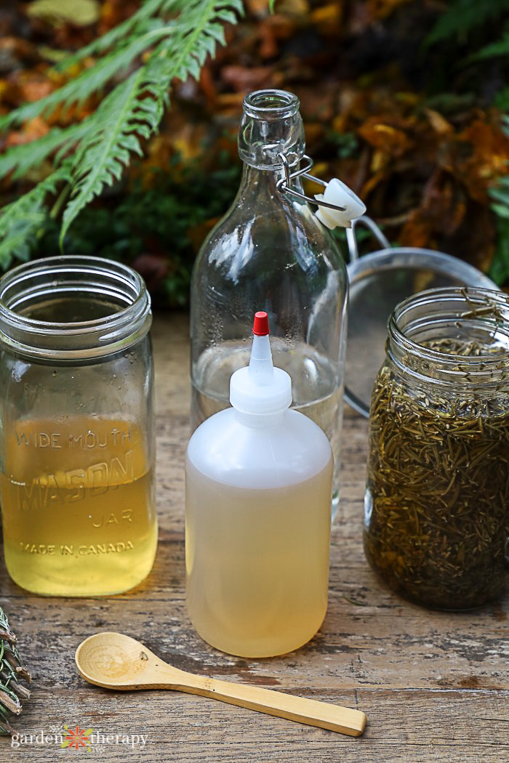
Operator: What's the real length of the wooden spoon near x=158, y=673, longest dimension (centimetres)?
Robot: 17.5 cm
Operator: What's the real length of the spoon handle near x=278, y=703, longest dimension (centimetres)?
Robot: 11.5 cm
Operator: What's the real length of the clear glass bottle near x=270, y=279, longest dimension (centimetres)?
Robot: 27.8 cm
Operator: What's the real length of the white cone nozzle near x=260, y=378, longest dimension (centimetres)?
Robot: 5.9 cm
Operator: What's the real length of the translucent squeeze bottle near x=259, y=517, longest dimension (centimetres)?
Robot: 20.2 cm
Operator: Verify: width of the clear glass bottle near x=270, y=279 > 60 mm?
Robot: yes
